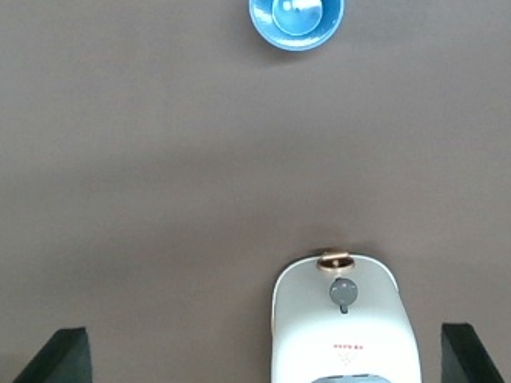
To point right at the toaster near column 340, row 365, I need to shift 1.7 inches right and 7.3 inches down.
The toaster near column 340, row 365 lies ahead of the gripper tips, along the gripper axis, by 12.5 inches.
